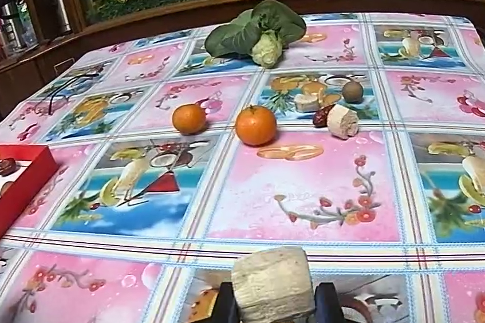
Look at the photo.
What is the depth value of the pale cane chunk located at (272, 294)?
11.3 centimetres, roughly.
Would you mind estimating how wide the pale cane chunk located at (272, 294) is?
I'd put it at 2.6 centimetres.
